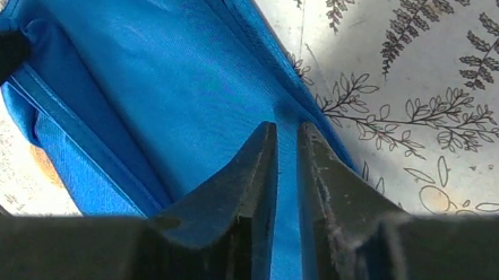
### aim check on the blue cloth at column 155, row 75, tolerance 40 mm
No.

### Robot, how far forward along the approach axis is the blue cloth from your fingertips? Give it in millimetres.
36

